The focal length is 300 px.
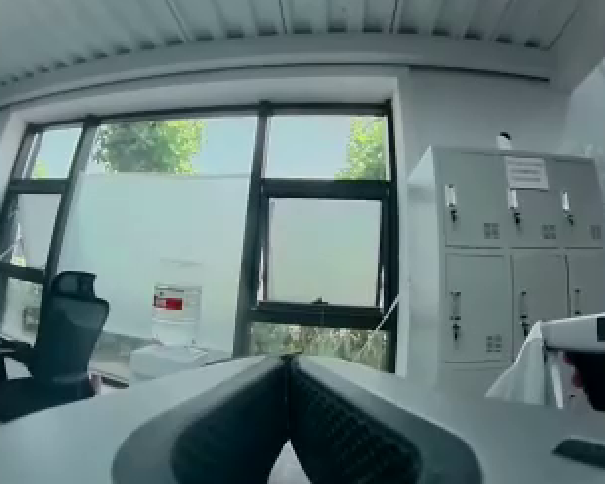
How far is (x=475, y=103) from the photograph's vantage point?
1864 millimetres

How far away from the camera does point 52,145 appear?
2.524 m

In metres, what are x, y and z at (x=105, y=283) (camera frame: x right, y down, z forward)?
(-1.632, 0.376, 2.216)

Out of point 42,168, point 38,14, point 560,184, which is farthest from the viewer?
point 42,168

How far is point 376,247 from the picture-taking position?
216.2 cm

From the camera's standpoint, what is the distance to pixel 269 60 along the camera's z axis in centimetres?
193.5

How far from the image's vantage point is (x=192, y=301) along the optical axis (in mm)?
1499

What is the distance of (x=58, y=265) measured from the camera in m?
2.253

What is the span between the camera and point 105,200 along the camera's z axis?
7.653 ft

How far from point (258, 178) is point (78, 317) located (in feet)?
5.039

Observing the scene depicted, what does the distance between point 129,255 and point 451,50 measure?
2976 mm

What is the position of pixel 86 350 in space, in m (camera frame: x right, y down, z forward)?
(-1.306, 0.694, 1.543)

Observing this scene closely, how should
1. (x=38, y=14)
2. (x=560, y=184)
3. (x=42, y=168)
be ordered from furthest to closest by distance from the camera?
(x=42, y=168) > (x=38, y=14) > (x=560, y=184)

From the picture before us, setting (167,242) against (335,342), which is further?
(167,242)

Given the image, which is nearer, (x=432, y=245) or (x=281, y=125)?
(x=432, y=245)

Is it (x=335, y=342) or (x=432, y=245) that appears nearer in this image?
(x=432, y=245)

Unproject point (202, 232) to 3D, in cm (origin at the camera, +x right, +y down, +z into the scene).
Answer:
(-76.4, -6.9, 221.4)

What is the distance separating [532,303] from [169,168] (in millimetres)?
2612

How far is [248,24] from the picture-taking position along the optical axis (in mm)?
1836

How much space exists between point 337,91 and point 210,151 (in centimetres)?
113.2

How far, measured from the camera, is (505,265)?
1.195m

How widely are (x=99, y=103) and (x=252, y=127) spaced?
4.890 ft

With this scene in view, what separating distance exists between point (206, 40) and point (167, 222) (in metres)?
1.493
